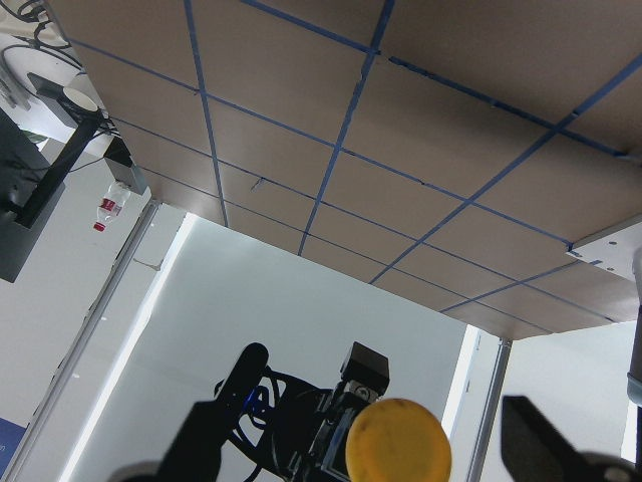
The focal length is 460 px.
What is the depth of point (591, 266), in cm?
84.4
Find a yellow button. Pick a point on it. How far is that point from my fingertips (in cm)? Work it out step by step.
Where the fingertips would meet: at (358, 412), depth ≈ 16.0 cm
Yellow button: at (397, 442), depth ≈ 17.7 cm
Ahead = object depth − fingertip depth = 17.7 − 16.0 = 1.7 cm
Right of the fingertips ≈ 1.6 cm
Down from the fingertips ≈ 1.8 cm
Straight-line distance = √(ahead² + right² + down²) = √(1.7² + 1.6² + 1.8²) = 2.9 cm
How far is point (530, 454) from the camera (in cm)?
12.3
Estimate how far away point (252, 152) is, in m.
0.896
